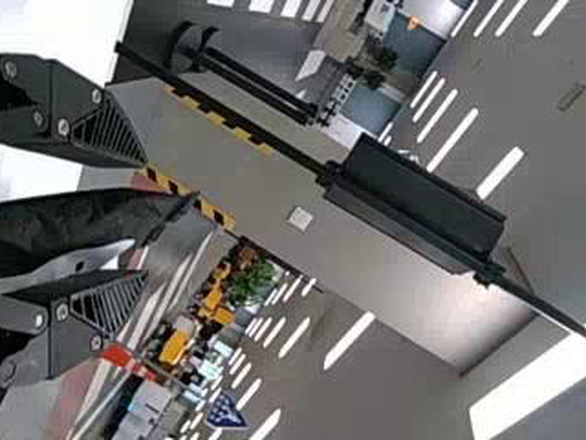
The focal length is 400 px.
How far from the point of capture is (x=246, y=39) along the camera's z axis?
320.1 cm

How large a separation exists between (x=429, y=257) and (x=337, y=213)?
770mm

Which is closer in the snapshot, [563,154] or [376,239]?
[376,239]

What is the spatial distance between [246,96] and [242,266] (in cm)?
879.4

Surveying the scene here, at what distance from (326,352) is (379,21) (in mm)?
6595

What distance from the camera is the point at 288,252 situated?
2626 mm

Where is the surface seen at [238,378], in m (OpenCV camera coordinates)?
(-1.539, 4.482, 11.137)

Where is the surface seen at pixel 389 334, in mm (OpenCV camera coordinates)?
(1007, 1210, 4237)

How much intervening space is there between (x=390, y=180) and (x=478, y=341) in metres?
1.541

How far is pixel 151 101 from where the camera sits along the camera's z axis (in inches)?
91.65

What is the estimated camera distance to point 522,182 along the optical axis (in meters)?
3.479

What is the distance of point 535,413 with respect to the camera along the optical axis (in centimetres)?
202.8

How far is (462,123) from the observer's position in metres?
6.080

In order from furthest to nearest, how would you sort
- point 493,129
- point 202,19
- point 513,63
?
point 513,63 → point 493,129 → point 202,19

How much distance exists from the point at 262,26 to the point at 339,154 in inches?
63.92

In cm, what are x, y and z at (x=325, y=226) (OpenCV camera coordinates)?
(19.5, 4.0, 248.9)

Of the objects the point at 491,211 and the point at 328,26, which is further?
the point at 328,26

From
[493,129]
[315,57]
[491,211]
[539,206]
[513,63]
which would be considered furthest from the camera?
[315,57]

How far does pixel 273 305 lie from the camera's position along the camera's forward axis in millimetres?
12708

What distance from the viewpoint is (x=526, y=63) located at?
5001 millimetres

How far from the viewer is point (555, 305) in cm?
234.6

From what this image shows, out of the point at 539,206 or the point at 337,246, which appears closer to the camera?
the point at 337,246

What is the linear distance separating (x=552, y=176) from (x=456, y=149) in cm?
262.5
